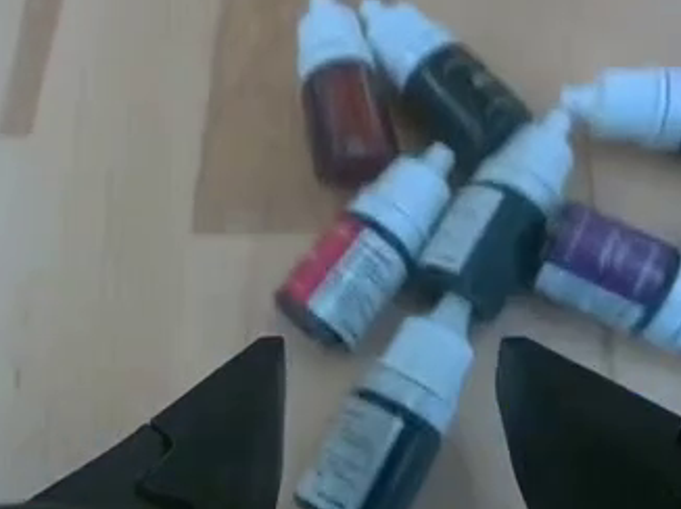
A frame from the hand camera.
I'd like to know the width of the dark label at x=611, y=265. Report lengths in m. ~0.023 m.
